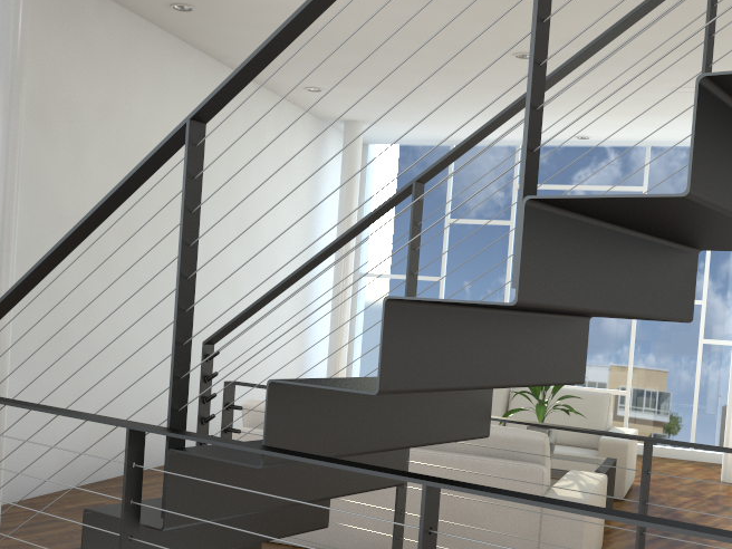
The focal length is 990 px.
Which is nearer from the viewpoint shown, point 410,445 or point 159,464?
point 410,445

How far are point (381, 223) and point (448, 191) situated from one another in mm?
641

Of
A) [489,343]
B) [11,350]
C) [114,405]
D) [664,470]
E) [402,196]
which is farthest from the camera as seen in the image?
[664,470]

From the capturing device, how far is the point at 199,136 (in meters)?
2.01

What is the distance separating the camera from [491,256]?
8302 mm

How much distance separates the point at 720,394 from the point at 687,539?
3250 millimetres

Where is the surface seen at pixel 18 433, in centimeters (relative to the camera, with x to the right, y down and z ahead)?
(-156, 71, 432)

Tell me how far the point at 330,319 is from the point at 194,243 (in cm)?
562

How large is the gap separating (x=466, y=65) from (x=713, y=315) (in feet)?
10.7

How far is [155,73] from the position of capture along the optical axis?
17.5 feet

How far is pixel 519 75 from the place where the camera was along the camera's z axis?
5.94 meters

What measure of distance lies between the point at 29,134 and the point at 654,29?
2.96 metres

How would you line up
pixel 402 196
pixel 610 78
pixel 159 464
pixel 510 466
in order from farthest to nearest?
pixel 610 78
pixel 159 464
pixel 510 466
pixel 402 196

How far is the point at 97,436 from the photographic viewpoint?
16.2 feet

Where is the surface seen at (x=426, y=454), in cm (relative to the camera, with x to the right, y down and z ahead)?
(23, 69, 377)

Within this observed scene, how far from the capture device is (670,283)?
7.10ft

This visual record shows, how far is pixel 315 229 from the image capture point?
7.67m

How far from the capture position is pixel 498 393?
21.2 feet

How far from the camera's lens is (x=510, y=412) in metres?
5.15

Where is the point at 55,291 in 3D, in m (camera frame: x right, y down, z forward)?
(-1.45, 0.08, 4.54)

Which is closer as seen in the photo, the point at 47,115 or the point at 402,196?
the point at 402,196

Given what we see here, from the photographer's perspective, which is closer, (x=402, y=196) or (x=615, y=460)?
(x=402, y=196)

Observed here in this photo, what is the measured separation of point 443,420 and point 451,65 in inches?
148
